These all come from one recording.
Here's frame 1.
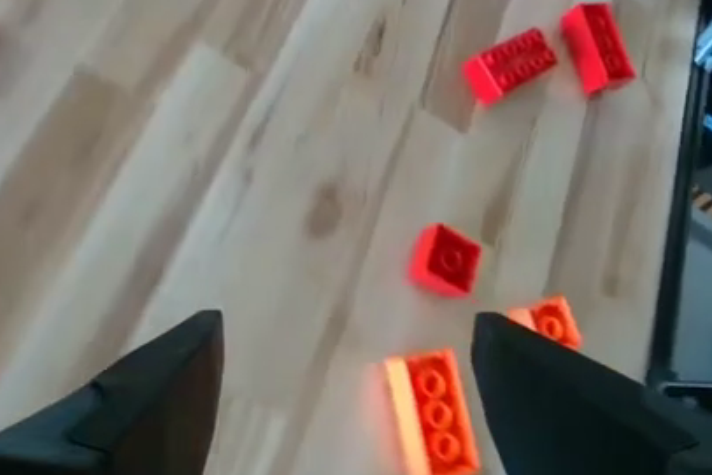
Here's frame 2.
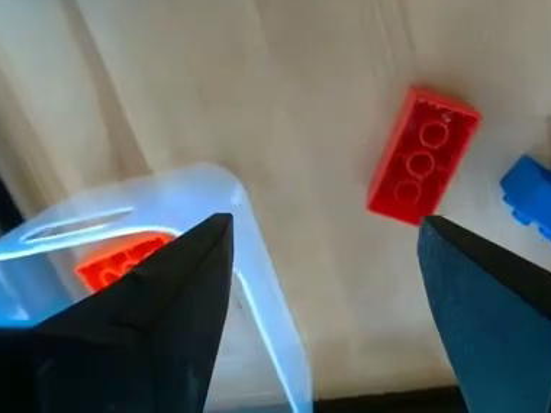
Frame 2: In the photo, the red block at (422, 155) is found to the right of the gripper.
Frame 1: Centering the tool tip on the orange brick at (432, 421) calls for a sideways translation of 5 centimeters right.
